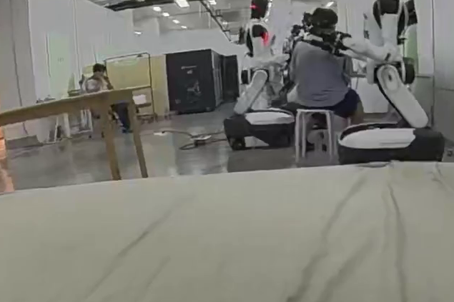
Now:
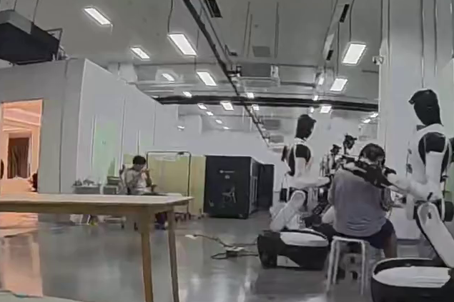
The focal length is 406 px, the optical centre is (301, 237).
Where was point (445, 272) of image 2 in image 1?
[410, 132]
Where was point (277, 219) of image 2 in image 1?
[241, 102]
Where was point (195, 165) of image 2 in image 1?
[155, 65]
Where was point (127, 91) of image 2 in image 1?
[77, 4]
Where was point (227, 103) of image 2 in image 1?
[181, 0]
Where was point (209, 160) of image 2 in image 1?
[170, 58]
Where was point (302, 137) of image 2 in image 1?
[257, 17]
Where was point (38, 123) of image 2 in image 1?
out of view
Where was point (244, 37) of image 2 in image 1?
out of view
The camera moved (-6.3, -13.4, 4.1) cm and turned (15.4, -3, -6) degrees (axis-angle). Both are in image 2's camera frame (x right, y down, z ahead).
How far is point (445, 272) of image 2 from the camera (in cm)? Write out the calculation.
In image 1: (410, 132)
Lens distortion: too large to triangulate
Estimated depth ≈ 253.9 cm
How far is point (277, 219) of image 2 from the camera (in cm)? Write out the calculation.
In image 1: (241, 102)
Lens distortion: too large to triangulate
Estimated depth ≈ 404.9 cm
